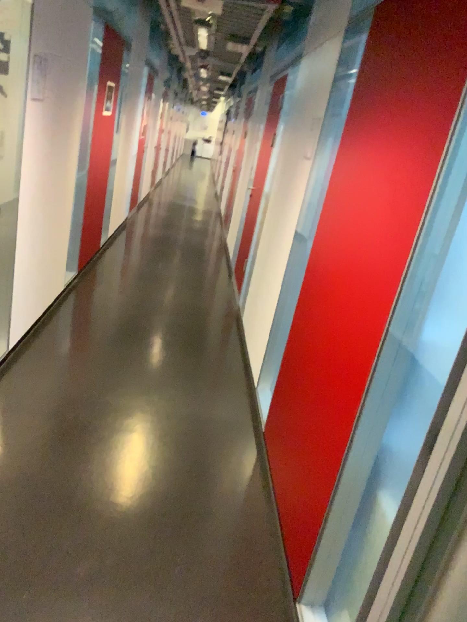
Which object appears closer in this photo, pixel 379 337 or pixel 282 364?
pixel 379 337

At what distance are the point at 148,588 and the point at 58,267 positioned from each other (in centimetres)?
281

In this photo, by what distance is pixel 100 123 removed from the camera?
463 cm

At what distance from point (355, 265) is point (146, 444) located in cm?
147

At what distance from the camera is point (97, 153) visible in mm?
4742

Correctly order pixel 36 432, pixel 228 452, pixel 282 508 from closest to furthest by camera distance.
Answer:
pixel 282 508 → pixel 36 432 → pixel 228 452

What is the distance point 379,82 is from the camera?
1826 mm

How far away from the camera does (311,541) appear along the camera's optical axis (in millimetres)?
1732

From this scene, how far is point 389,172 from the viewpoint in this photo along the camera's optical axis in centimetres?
158

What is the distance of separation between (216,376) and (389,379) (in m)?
2.10

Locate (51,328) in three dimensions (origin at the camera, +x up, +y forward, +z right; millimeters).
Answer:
(-169, 3643, -1288)

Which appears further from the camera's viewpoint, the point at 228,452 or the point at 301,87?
the point at 301,87

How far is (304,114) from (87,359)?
202 centimetres

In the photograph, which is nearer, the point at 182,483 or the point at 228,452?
the point at 182,483

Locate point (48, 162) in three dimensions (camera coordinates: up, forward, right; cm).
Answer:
(90, 327, -117)

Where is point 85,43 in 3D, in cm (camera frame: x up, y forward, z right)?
(189, 373, -107)

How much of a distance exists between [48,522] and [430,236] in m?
1.72

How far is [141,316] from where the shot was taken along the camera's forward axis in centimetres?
426

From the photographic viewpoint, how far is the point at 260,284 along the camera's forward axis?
337 cm

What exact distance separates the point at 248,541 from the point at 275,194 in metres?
2.22

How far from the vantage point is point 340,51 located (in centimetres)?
254

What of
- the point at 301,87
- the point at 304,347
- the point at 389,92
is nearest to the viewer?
the point at 389,92

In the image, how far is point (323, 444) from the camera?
69.5 inches
